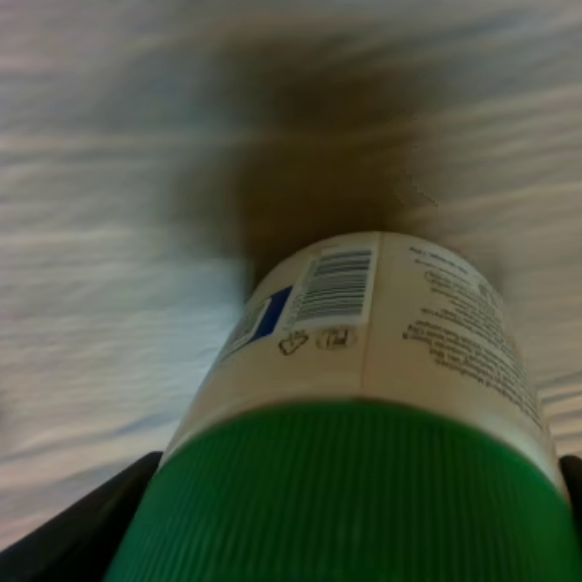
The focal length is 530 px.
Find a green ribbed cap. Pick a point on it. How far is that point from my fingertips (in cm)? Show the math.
Where the fingertips would meet: at (367, 481), depth ≈ 9.5 cm
Green ribbed cap: at (358, 490), depth ≈ 5.7 cm
Ahead = object depth − fingertip depth = 5.7 − 9.5 = -3.8 cm
Right of the fingertips ≈ -0.1 cm
Down from the fingertips ≈ -1.3 cm
Distance = √(ahead² + right² + down²) = √((-3.8)² + (-0.1)² + (-1.3)²) = 4.0 cm
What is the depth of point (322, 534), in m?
0.05
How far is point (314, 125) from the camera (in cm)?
11.1
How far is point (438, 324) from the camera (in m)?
0.09
